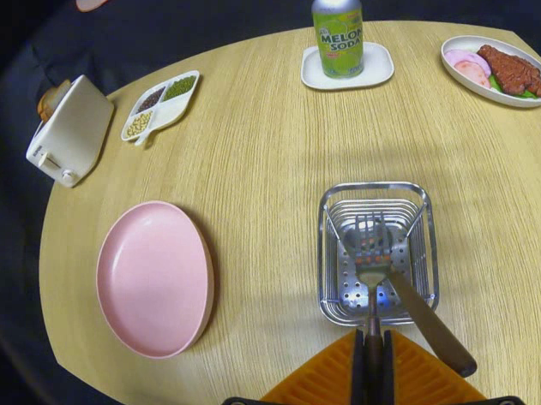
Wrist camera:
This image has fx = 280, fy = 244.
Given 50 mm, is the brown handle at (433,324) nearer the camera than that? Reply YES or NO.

NO

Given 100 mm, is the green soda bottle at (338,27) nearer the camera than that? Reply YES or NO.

NO

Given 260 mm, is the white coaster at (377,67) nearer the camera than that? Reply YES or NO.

NO

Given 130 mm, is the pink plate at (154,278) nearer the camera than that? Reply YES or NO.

NO

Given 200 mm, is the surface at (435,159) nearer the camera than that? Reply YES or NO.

NO

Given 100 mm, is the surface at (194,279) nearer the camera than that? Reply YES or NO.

NO

